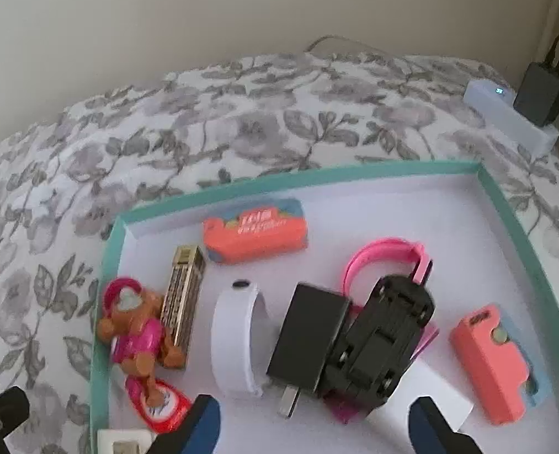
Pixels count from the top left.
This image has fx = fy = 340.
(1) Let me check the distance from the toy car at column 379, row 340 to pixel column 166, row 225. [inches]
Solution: 7 inches
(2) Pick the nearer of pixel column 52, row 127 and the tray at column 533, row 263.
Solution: the tray at column 533, row 263
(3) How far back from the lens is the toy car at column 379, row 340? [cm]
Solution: 15 centimeters
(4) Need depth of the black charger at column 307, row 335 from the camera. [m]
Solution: 0.15 meters
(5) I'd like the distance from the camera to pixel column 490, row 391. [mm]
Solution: 144 millimeters
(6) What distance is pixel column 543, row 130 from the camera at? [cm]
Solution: 27 centimeters
